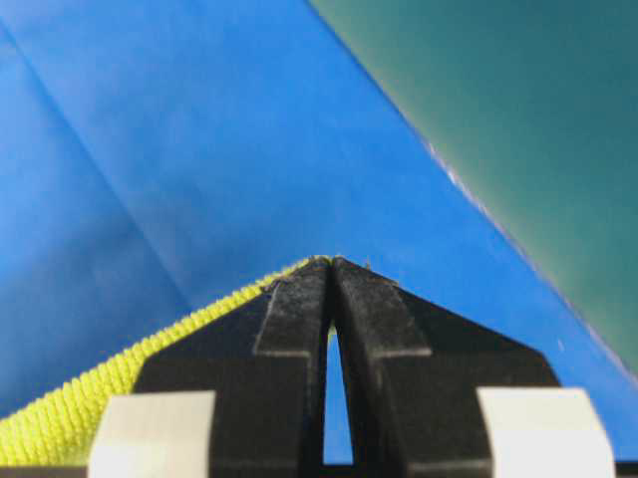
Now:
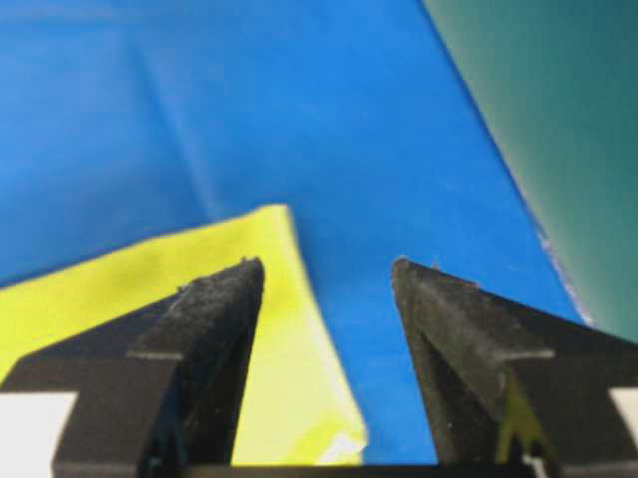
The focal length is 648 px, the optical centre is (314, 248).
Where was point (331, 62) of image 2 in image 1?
[199, 48]
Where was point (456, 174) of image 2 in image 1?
[331, 117]
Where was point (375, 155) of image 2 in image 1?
[255, 119]
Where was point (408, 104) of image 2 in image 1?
[276, 66]
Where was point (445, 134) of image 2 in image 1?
[315, 84]
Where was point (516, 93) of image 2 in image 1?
[374, 30]
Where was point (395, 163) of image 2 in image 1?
[274, 122]
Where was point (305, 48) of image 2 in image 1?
[173, 41]
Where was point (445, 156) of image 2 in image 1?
[318, 104]
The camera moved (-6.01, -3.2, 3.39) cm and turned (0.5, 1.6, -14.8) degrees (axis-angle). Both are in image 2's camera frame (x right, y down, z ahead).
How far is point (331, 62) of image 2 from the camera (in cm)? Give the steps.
In image 1: (199, 48)
Lens distortion: small
Corrected for the turn = (199, 48) rotated by (-0.5, -1.6, 14.8) degrees = (235, 28)
Parallax in x = 235 - 331 = -96 px
Pixels from centre = 235 - 314 = -79 px
Depth = (focal length · move right - pixels from centre · move ahead) / parallax = (648 · (-6.01) - (-79) · 3.39) / (-96) = (-3894.48 - (-267.81)) / (-96) = -3626.67 / (-96) = 37.8 cm
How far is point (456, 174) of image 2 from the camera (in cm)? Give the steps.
In image 1: (331, 117)
Lens distortion: small
Corrected for the turn = (331, 117) rotated by (-0.5, -1.6, 14.8) degrees = (345, 129)
Parallax in x = 345 - 456 = -111 px
Pixels from centre = 345 - 314 = 31 px
Depth = (focal length · move right - pixels from centre · move ahead) / parallax = (648 · (-6.01) - 31 · 3.39) / (-111) = (-3894.48 - 105.09) / (-111) = -3999.57 / (-111) = 36.0 cm
